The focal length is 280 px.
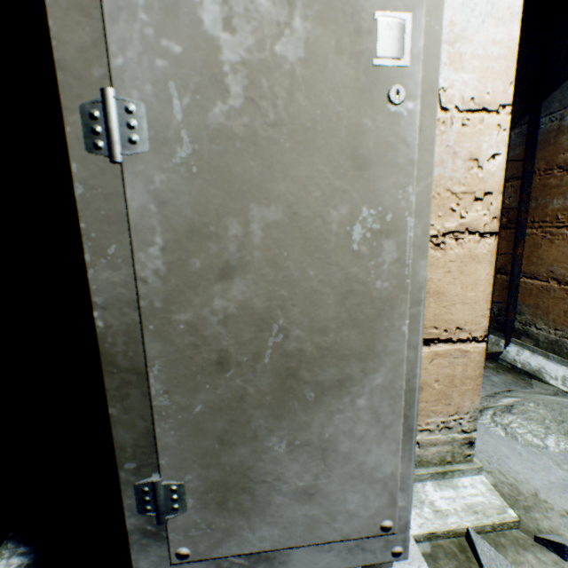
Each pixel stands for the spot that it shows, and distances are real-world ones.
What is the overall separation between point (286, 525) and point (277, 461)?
15 centimetres

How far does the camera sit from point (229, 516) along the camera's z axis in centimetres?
56

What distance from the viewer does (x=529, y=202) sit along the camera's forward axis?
1.85 meters

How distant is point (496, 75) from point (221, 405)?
1.05m

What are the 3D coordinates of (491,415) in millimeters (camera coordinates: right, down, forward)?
(1033, 657, 1415)

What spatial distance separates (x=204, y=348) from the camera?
0.49m

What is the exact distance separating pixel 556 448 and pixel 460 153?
1348 mm

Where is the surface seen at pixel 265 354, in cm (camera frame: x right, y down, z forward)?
(-3, 13, 50)

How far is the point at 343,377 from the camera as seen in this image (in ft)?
1.73

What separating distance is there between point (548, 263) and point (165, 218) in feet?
7.33

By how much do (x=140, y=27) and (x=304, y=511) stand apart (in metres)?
0.87

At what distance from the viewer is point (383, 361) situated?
53 centimetres

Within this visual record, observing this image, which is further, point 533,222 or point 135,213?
point 533,222

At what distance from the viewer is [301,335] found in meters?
0.50

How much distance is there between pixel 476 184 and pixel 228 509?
995 millimetres

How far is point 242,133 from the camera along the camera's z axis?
44 centimetres

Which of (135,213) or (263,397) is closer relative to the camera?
(135,213)

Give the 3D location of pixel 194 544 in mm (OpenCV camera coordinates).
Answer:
(-176, 513, 559)

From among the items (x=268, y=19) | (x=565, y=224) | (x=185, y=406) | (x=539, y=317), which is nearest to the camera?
(x=268, y=19)

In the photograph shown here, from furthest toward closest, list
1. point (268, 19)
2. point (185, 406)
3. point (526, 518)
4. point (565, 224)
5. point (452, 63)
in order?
1. point (565, 224)
2. point (526, 518)
3. point (452, 63)
4. point (185, 406)
5. point (268, 19)

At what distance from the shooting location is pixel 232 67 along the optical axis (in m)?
0.42

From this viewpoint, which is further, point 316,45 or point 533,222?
point 533,222

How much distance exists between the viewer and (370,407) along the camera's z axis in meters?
0.55
